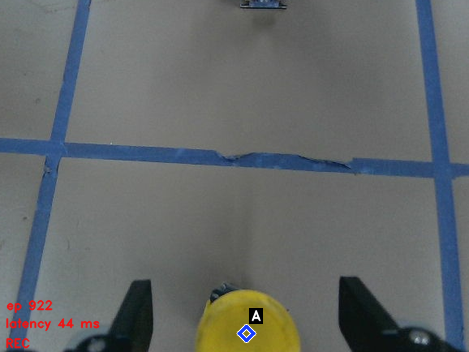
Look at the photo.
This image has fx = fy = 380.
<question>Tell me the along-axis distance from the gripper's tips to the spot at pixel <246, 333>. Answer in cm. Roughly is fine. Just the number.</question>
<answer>1</answer>
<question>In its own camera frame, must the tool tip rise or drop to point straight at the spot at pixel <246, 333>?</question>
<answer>down</answer>
